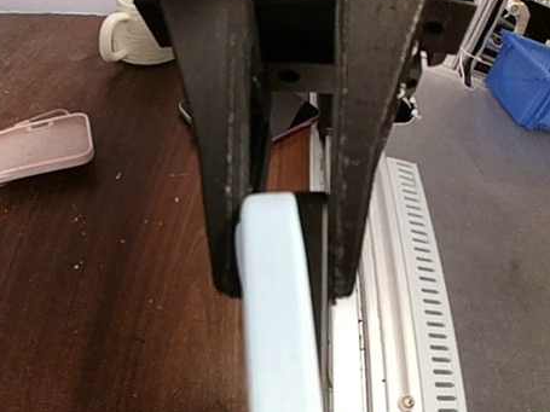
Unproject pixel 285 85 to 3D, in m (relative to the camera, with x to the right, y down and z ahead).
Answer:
(0.004, -0.042, 0.139)

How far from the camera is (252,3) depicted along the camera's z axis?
95mm

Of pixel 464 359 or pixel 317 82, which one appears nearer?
pixel 317 82

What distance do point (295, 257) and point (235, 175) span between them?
25 millimetres

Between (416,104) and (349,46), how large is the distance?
520mm

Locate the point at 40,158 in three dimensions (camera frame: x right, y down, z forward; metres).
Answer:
(-0.221, -0.046, 0.340)

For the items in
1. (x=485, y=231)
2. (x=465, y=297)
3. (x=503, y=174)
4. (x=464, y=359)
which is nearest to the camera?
(x=464, y=359)

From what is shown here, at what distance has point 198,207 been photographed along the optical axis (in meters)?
0.358

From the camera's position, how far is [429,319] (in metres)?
0.316

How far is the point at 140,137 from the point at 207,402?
0.903ft

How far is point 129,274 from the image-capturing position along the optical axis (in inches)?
11.81

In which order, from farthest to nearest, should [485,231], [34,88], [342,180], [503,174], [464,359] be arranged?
[503,174], [34,88], [485,231], [464,359], [342,180]

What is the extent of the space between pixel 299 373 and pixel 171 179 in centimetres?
33.4

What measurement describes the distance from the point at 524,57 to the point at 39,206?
0.716m

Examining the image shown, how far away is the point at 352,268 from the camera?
0.086m

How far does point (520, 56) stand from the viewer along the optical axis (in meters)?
0.573

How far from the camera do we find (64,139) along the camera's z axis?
363 millimetres

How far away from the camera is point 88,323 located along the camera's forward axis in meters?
0.266

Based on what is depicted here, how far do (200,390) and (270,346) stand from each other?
21.9 centimetres

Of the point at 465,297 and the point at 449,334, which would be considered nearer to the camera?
the point at 449,334

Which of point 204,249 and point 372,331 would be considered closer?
point 372,331

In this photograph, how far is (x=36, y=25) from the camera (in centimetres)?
55.4

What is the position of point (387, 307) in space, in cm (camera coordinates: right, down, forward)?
(9.2, 8.3, 31.8)
